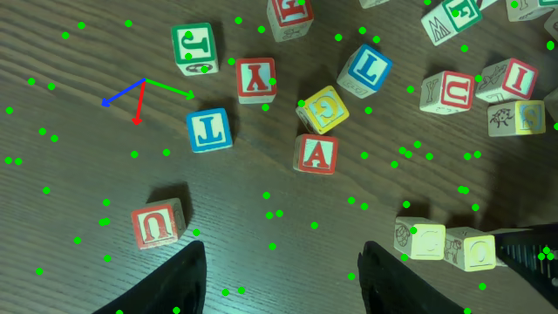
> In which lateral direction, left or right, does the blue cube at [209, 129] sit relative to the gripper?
Left
